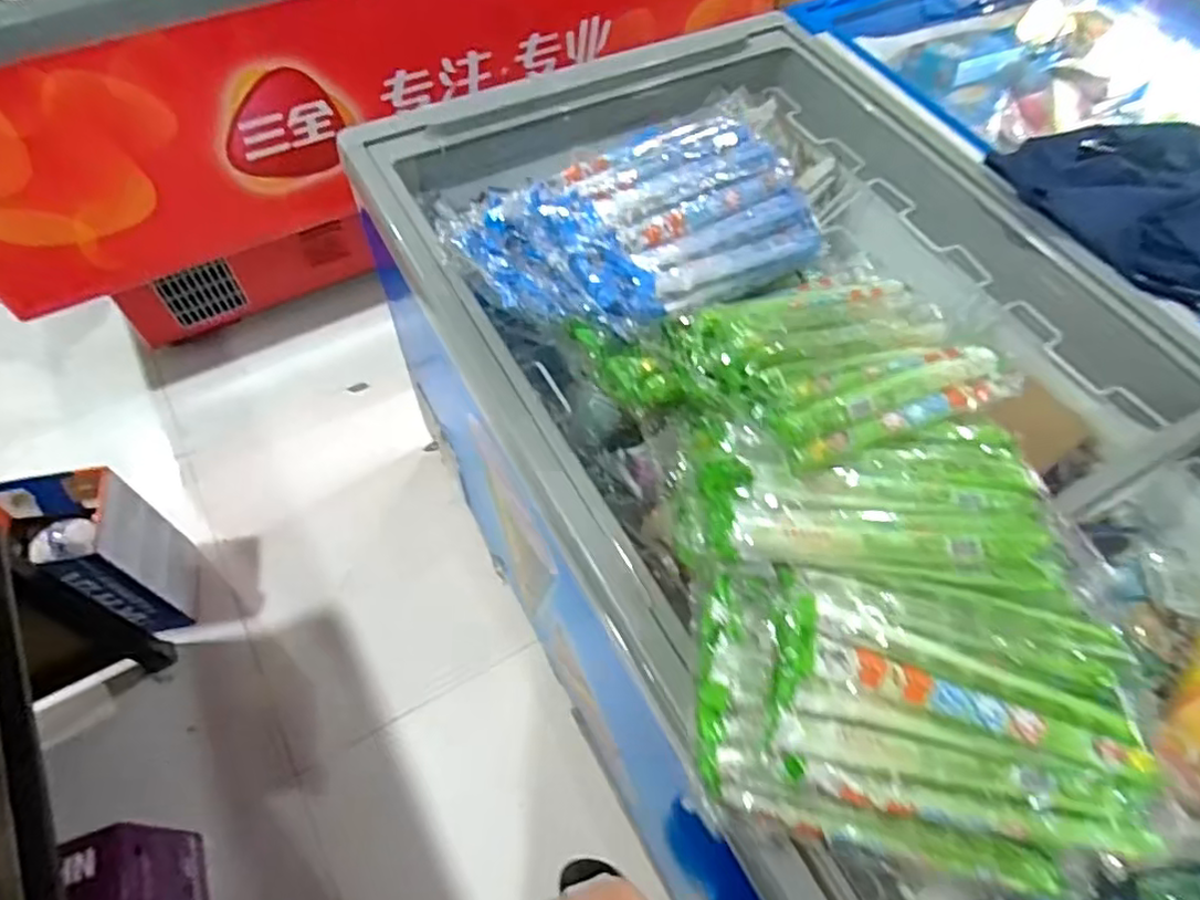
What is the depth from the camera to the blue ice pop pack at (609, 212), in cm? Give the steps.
Edges: (483, 298), (792, 169)
Actual size across the line of sight ≈ 37.0 cm
Size in pixels = √((792 - 483)² + (298 - 169)²) = 335 px
Focal length ≈ 710 px
Depth = focal length · actual size / size in pixels = 710 · 37.0 / 335 = 78.4 cm
